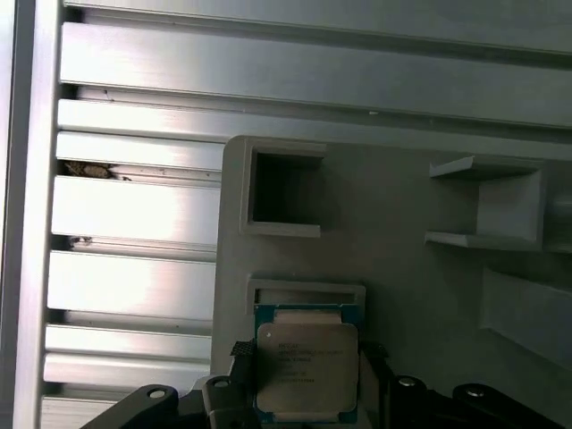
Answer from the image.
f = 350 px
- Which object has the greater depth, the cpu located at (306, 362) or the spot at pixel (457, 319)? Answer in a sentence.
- As for the cpu located at (306, 362) and the spot at pixel (457, 319), the farther away is the spot at pixel (457, 319).
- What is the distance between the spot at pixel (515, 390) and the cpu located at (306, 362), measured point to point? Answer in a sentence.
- The spot at pixel (515, 390) and the cpu located at (306, 362) are 13.0 cm apart.
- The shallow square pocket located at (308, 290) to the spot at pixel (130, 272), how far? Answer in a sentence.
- The direct distance between the shallow square pocket located at (308, 290) and the spot at pixel (130, 272) works out to 9.5 cm.
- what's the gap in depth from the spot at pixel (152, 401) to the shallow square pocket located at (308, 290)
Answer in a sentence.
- The front-to-back separation from the spot at pixel (152, 401) back to the shallow square pocket located at (308, 290) is 7.6 cm.
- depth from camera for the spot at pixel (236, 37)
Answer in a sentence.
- In camera coordinates, the spot at pixel (236, 37) has a depth of 18.5 cm.
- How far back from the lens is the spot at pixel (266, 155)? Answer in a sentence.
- The camera sees the spot at pixel (266, 155) at a depth of 15.0 cm.
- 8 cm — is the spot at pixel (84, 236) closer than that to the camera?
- nope
